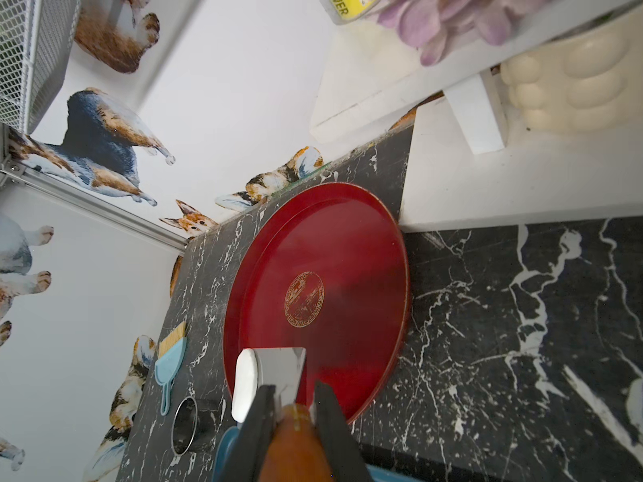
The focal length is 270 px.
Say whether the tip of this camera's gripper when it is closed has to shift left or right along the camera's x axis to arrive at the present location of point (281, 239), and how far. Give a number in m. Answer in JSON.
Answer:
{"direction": "left", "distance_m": 0.062}

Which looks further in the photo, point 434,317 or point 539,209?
point 434,317

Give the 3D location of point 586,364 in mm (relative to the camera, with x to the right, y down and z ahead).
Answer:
(167, 73, 188)

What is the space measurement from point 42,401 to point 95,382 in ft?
0.304

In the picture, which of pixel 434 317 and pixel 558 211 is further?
pixel 434 317

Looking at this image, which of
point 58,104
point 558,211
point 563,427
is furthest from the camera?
point 58,104

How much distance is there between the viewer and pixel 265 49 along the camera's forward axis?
1.080 ft

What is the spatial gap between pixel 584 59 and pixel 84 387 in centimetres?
90.5

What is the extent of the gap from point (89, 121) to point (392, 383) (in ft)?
1.986

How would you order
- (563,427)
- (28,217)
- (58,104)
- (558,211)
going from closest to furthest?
(563,427) → (558,211) → (58,104) → (28,217)

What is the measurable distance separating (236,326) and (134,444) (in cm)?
38.8

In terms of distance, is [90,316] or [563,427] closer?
[563,427]

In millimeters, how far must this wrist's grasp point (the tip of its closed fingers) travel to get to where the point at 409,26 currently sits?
138

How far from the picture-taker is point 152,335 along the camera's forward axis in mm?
698

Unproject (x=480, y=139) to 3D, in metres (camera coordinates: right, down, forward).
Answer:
(0.138, -0.083, 0.253)

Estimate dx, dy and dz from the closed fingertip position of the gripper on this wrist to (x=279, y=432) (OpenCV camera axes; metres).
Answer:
(-0.003, -0.002, -0.021)

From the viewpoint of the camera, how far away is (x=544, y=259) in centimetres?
22.3

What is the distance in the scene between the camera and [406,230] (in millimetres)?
303

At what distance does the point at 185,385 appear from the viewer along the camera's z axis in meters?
0.488

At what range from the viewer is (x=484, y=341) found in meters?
0.225

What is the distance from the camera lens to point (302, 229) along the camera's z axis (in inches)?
16.98

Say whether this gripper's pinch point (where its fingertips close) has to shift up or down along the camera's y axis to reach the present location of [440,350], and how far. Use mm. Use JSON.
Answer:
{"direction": "down", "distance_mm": 36}

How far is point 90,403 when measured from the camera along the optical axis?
1.872 feet

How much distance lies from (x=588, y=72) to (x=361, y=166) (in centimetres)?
23.6

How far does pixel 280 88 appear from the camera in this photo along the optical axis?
1.224 feet

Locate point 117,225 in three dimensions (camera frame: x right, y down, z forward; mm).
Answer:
(-564, -39, 695)

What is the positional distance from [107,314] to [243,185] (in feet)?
1.568
